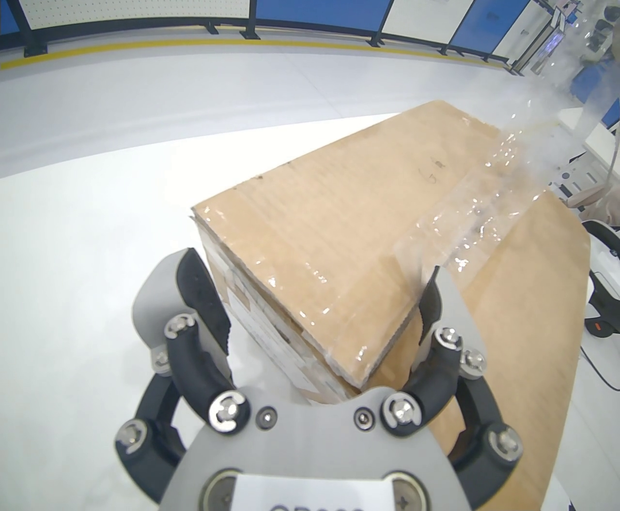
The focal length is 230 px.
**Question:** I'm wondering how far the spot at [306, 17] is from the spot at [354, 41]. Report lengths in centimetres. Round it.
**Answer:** around 67 cm

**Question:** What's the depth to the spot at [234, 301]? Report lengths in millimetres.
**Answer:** around 189 mm

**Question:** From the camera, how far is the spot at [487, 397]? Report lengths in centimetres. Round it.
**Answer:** around 7 cm

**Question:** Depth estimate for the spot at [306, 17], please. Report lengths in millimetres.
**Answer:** around 1984 mm

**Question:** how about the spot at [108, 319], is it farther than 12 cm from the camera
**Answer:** yes

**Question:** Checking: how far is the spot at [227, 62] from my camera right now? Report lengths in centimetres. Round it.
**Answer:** around 160 cm

